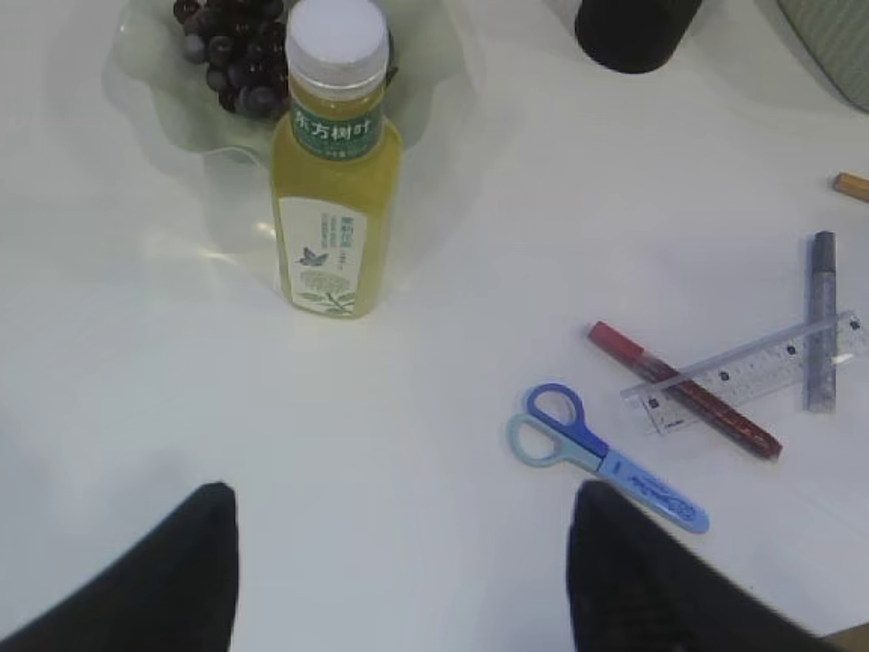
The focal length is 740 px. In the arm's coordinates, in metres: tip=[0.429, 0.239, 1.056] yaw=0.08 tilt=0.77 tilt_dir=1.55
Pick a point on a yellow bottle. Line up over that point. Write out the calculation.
Yellow bottle: pixel (337, 180)
Spot straight below the gripper: (342, 615)
Offset right in the picture ≈ -0.014 m
Offset up in the picture ≈ 0.179 m
Picture right, in the arm's axes = (cos(yaw), sin(yaw)) = (cos(0.08), sin(0.08)) = (0.997, 0.080)
Picture up, in the arm's axes = (-sin(yaw), cos(yaw)) = (-0.080, 0.997)
Move = offset right · picture right + offset up · picture up = -0.014 · (0.997, 0.080) + 0.179 · (-0.080, 0.997) = (-0.028, 0.177) m
Target = tip + move = (0.429, 0.239) + (-0.028, 0.177) = (0.401, 0.416) m
Length of the move = √((-0.028)² + 0.177²) = 0.179 m
Lined up before the move (within 0.02 m)? 0.179 ≥ 0.02, so no
